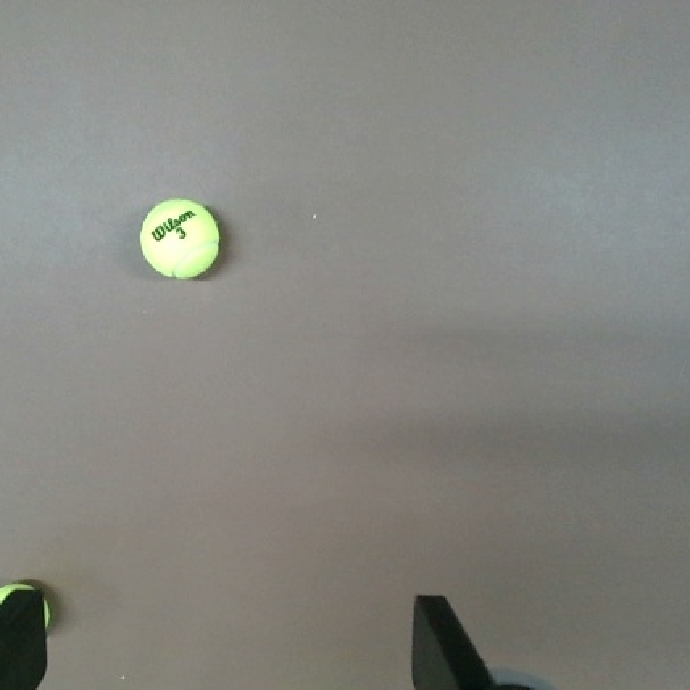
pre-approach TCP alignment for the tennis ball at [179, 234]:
Left 6.8 centimetres / up 16.6 centimetres.
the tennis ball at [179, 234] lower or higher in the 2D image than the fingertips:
Higher.
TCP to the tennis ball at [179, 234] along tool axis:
39.3 centimetres.
